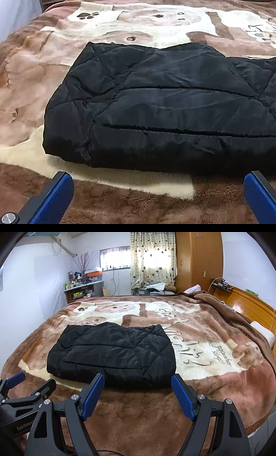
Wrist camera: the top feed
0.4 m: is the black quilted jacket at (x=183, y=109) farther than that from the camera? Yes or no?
no
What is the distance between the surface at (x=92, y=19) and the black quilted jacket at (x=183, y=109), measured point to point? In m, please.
approximately 0.822 m
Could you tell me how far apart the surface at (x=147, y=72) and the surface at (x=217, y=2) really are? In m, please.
approximately 1.040 m
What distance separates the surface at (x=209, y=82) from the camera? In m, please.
approximately 0.334 m
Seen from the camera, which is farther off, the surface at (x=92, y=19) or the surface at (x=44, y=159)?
the surface at (x=92, y=19)
